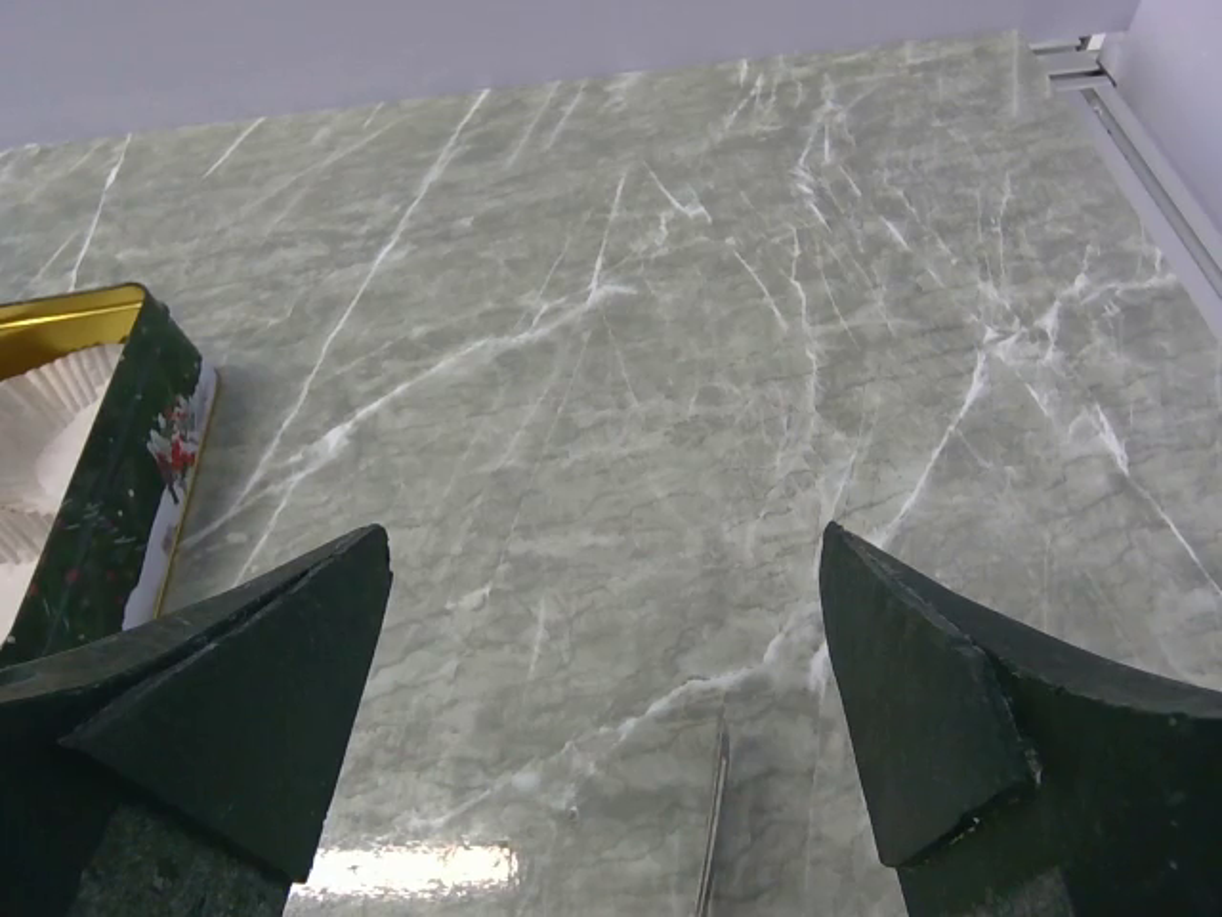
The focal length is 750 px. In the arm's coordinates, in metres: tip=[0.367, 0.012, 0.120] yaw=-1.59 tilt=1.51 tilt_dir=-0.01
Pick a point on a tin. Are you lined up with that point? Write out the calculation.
Tin: pixel (105, 478)
Going straight down, the gripper lands at: (655, 719)
Error right in the image ≈ -0.188 m
Error up in the image ≈ 0.073 m
Image right, in the arm's axes = (cos(yaw), sin(yaw)) = (cos(-1.59), sin(-1.59)) = (-0.019, -1.000)
Image up, in the arm's axes = (-sin(yaw), cos(yaw)) = (1.000, -0.019)
Move = error right × image right + error up × image up = -0.188 × (-0.019, -1.000) + 0.073 × (1.000, -0.019) = (0.077, 0.187) m
Target = tip + move = (0.367, 0.012) + (0.077, 0.187) = (0.444, 0.199) m
Distance to move = √(0.077² + 0.187²) = 0.202 m
Lined up (within 0.02 m)? 0.202 ≥ 0.02, so no
